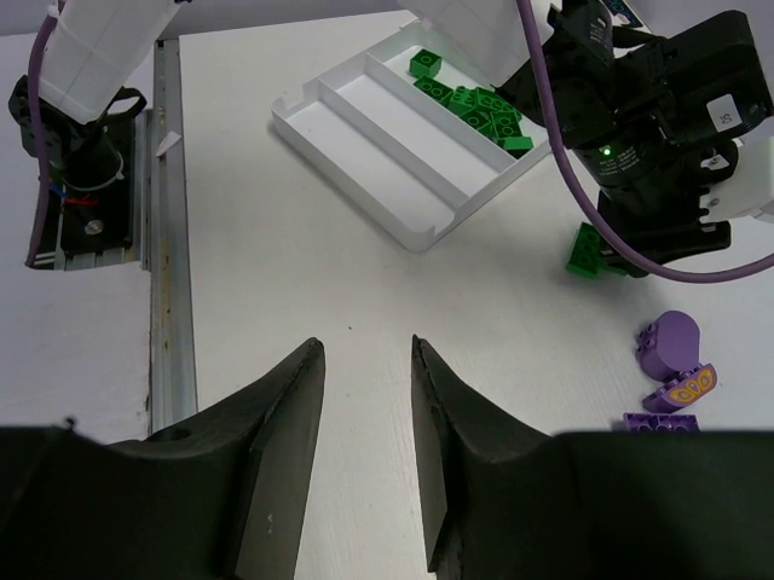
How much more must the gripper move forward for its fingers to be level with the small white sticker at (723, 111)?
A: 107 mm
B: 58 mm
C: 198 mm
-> C: 198 mm
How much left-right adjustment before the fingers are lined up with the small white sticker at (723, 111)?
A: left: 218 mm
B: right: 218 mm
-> B: right: 218 mm
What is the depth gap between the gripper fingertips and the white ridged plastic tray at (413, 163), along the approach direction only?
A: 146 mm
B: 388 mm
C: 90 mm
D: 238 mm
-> B: 388 mm
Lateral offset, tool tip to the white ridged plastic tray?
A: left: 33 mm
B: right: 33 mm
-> B: right: 33 mm
